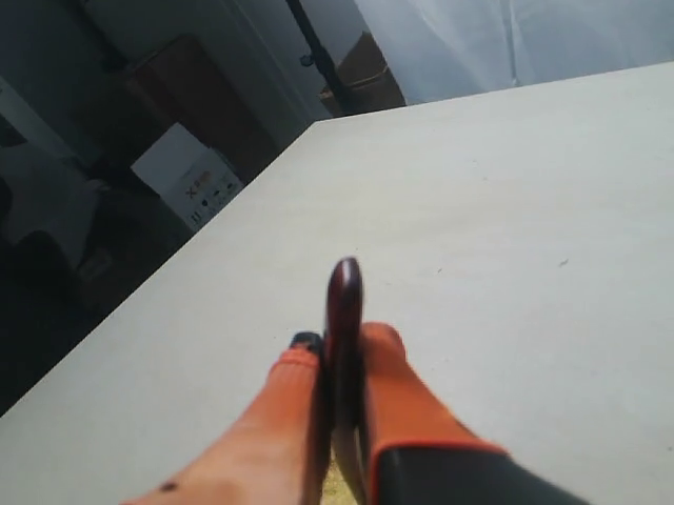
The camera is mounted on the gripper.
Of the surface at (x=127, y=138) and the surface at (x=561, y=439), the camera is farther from the surface at (x=127, y=138).
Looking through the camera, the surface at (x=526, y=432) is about 248 mm away.
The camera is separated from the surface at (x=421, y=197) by 464 mm.
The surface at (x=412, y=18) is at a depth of 697 mm.
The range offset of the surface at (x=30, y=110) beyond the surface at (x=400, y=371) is 2558 mm.
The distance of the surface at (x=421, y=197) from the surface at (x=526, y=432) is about 250 mm.
